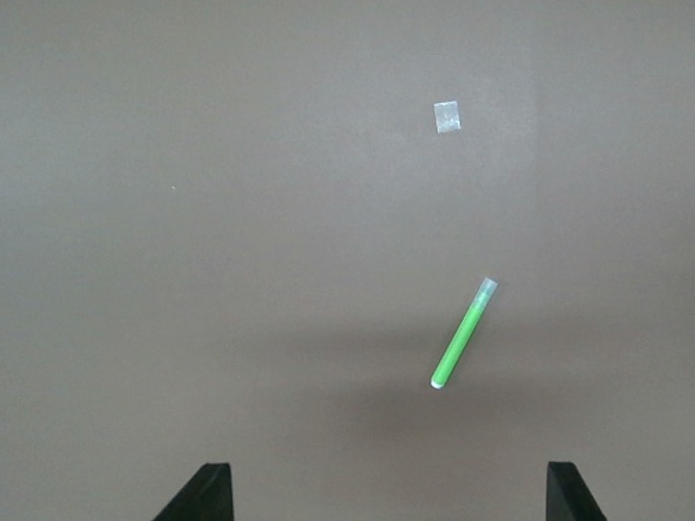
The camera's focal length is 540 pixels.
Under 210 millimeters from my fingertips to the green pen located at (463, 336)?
no
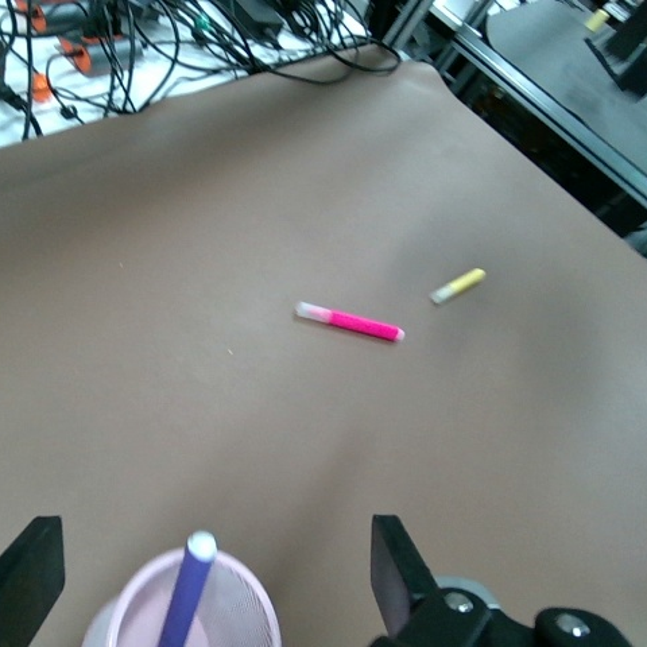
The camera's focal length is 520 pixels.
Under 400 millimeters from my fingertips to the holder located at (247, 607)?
yes
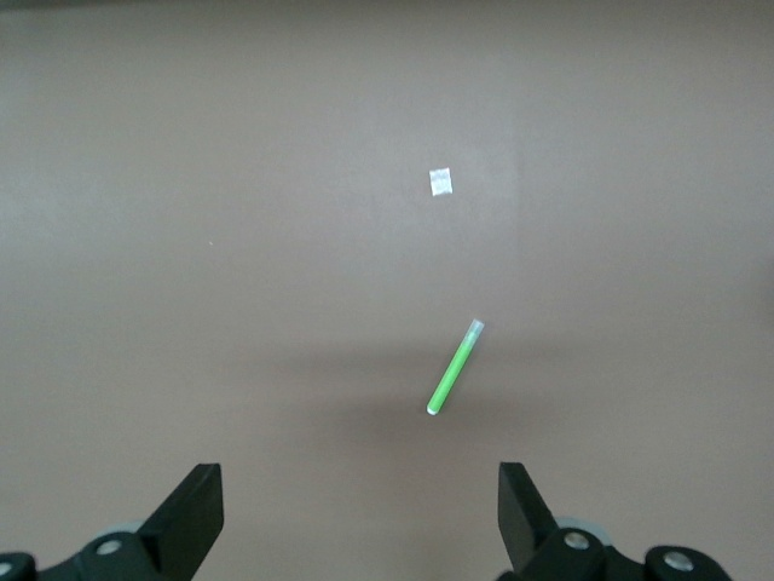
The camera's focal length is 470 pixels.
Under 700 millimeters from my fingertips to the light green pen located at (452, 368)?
yes
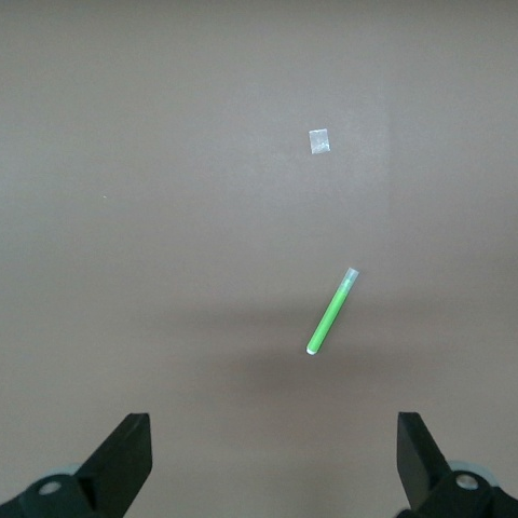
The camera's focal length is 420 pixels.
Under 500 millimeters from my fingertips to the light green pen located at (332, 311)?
yes
